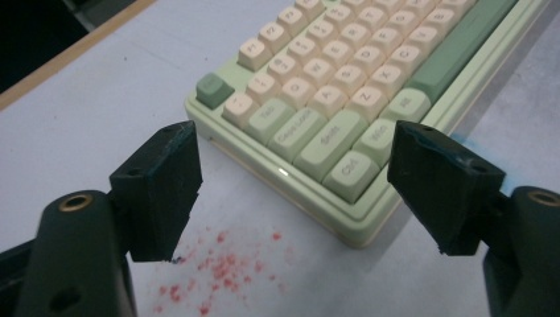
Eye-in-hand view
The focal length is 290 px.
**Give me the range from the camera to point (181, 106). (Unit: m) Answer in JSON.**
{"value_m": 0.235}

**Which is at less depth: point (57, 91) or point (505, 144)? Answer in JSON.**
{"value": "point (505, 144)"}

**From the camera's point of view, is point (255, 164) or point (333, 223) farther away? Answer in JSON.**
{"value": "point (255, 164)"}

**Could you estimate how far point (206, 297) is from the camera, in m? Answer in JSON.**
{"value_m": 0.144}

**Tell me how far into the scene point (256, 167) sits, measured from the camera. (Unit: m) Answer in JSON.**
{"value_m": 0.164}

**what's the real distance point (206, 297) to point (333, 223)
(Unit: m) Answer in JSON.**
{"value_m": 0.074}

